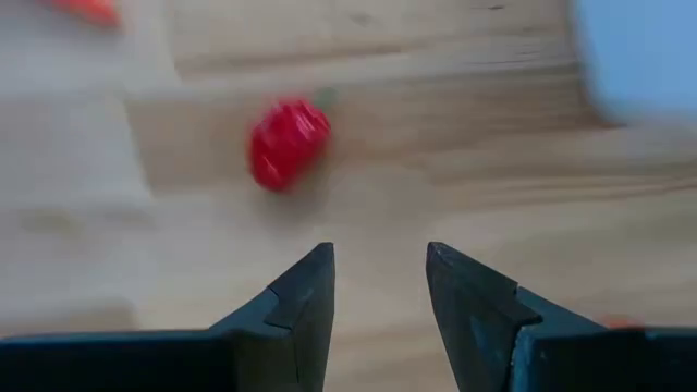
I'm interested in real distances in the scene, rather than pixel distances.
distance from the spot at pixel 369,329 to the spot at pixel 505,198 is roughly 0.088m
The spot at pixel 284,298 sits 0.070m from the camera.
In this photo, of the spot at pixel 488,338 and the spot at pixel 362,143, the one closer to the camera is the spot at pixel 488,338.
